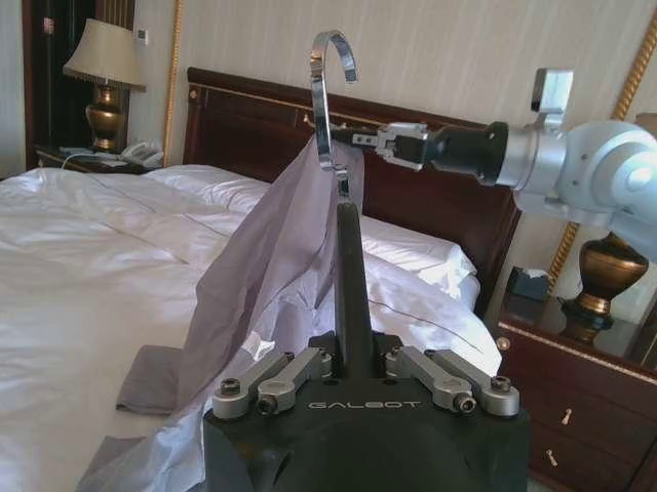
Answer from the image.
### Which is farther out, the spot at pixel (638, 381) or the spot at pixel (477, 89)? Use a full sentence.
For the spot at pixel (638, 381) versus the spot at pixel (477, 89), the deeper object is the spot at pixel (477, 89).

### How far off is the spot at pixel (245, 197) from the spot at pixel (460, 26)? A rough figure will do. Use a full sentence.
The estimated distance from the spot at pixel (245, 197) to the spot at pixel (460, 26) is 1.2 m.

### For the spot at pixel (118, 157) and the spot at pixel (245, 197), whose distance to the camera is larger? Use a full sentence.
Of the two, the spot at pixel (118, 157) and the spot at pixel (245, 197), the farther is the spot at pixel (118, 157).

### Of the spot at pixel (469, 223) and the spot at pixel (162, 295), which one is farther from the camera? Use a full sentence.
Measured from the camera, the farther of the spot at pixel (162, 295) and the spot at pixel (469, 223) is the spot at pixel (469, 223).

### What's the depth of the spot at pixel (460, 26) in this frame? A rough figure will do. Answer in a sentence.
The camera's distance to the spot at pixel (460, 26) comes out to 1.7 m.

